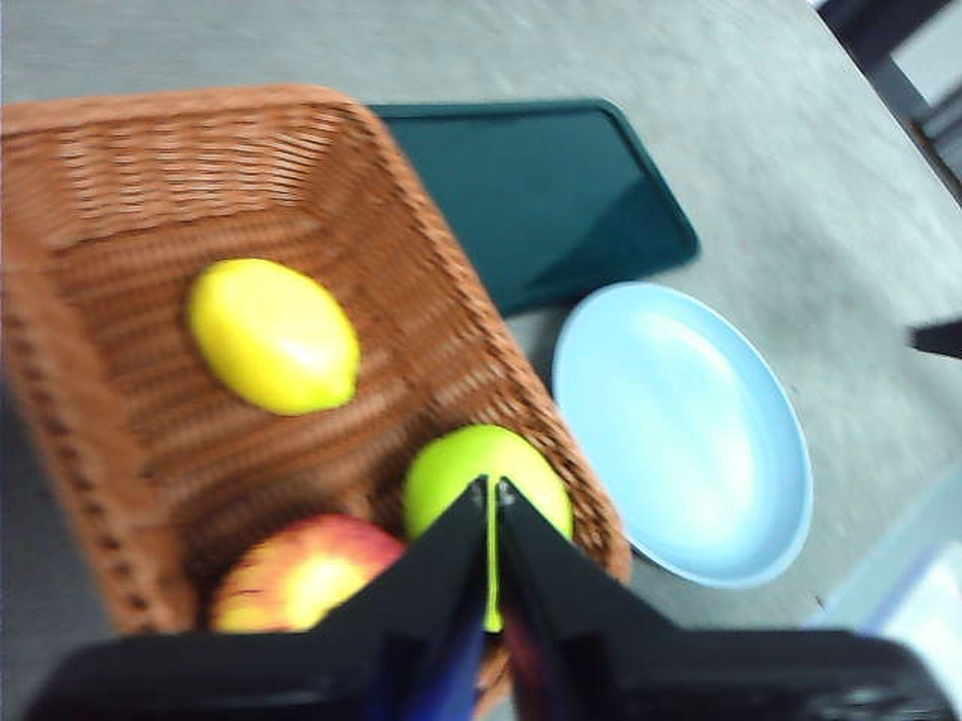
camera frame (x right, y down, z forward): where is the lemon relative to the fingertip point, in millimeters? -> [-89, -38, 148]
